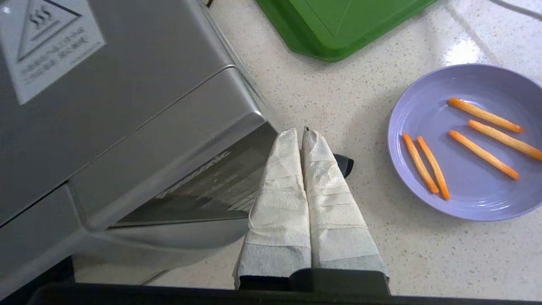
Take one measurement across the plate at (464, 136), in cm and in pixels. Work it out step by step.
Physical span ≈ 20.1 cm
Opposite edges: (464, 64), (464, 218)
Span in the image = 218 − 64 = 154 px
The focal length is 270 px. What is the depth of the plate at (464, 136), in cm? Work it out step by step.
Distance = focal length × physical span ÷ span in the image = 270 × 20.1 ÷ 154 = 35.2 cm
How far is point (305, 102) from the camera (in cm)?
42.1
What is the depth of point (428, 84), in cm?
37.1
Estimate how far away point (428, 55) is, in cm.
39.4
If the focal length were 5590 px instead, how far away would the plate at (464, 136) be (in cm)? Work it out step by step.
Distance = focal length × physical span ÷ span in the image = 5590 × 20.1 ÷ 154 = 729.6 cm
